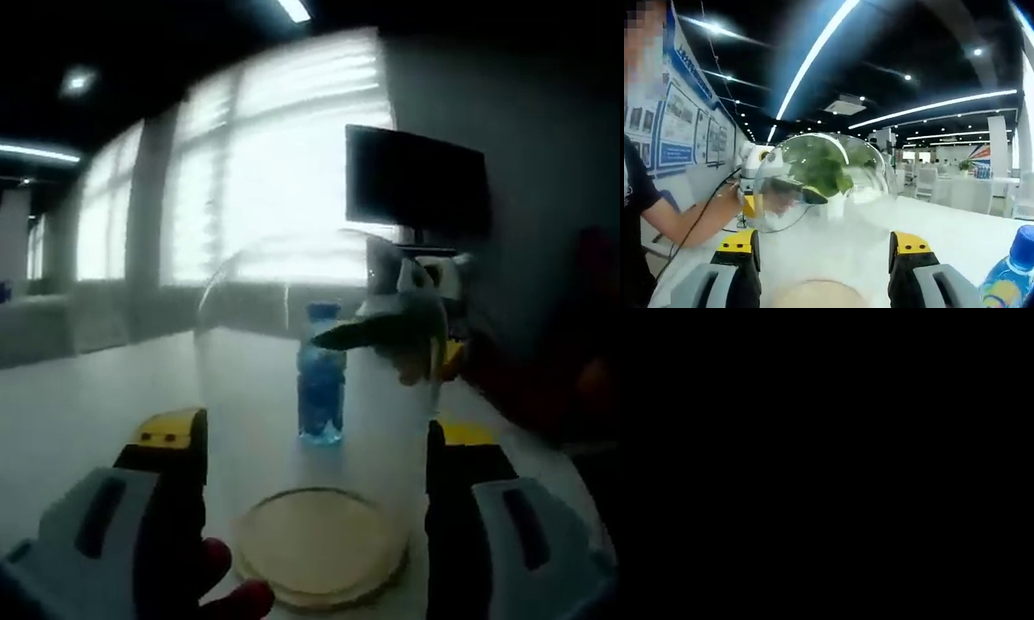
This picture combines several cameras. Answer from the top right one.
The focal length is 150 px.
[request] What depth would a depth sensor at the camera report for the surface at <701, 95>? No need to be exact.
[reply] About 223 cm
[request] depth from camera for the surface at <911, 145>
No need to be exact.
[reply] About 457 cm
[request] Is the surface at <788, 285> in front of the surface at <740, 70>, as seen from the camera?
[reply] Yes
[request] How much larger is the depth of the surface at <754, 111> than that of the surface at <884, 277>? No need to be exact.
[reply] About 439 cm
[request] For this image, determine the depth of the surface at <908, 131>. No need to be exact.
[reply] About 471 cm
